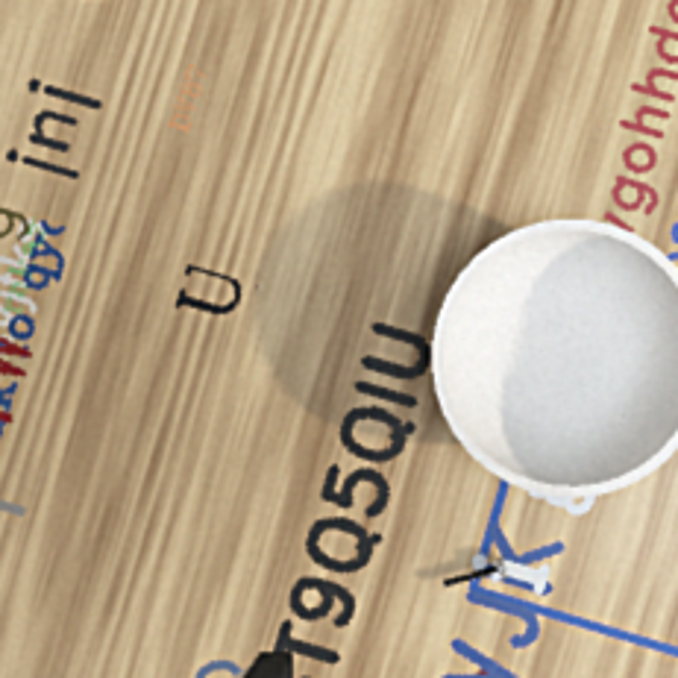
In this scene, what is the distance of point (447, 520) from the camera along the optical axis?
254mm

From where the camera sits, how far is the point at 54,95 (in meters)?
0.28

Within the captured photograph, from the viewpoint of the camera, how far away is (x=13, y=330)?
0.28 metres

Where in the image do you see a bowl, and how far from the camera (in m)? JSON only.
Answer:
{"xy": [570, 359], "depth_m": 0.244}

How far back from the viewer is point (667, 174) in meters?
0.24

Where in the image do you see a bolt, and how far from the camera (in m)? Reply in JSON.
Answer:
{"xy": [479, 573], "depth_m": 0.247}
